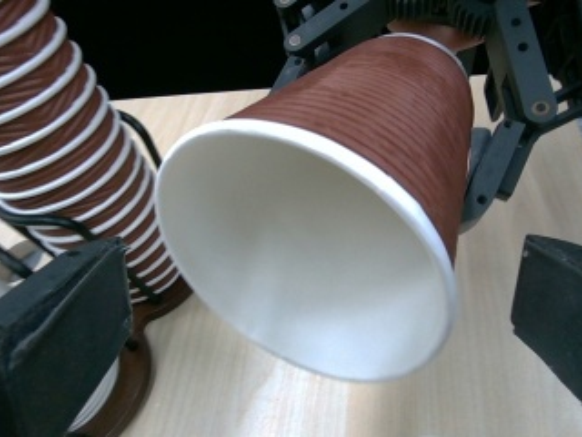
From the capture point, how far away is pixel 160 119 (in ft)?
1.564

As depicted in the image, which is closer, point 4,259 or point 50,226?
point 4,259

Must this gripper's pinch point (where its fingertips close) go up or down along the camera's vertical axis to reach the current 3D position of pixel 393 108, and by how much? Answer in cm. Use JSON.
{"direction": "up", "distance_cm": 3.2}

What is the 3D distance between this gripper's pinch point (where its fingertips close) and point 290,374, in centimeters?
18.3

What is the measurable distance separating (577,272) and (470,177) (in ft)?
0.221

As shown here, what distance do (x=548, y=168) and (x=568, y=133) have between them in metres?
0.050

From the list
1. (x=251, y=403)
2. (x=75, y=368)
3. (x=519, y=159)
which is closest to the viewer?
(x=75, y=368)

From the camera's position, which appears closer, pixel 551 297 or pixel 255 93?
pixel 551 297

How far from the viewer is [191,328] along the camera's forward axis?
30.2cm

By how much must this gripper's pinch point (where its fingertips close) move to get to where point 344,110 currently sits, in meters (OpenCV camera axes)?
(0.002, -0.030, -0.033)

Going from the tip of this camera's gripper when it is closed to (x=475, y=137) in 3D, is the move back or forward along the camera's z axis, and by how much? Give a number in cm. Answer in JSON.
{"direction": "forward", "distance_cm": 2.1}

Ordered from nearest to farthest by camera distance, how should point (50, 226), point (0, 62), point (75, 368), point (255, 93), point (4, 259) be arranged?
1. point (75, 368)
2. point (0, 62)
3. point (4, 259)
4. point (50, 226)
5. point (255, 93)

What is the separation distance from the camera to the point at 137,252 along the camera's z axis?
10.70 inches

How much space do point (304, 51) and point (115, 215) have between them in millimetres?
160

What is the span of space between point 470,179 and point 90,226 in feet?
0.698

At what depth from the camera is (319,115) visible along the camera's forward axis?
0.078 meters

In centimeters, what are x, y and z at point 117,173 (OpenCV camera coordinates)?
(-10.5, -2.7, 23.8)

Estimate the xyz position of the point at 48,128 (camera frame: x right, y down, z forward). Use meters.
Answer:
(-0.121, -0.045, 0.195)

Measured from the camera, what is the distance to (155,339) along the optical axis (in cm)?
30.2

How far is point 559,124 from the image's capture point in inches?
5.27

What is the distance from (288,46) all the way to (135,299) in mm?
230

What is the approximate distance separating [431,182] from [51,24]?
0.204 meters

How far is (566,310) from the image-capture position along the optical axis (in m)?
0.070

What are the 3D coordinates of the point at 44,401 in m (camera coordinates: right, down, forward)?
(-0.038, 0.028, 0.060)

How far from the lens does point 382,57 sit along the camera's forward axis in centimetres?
11.3

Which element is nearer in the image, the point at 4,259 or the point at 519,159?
the point at 519,159

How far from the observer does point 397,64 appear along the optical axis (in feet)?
0.359
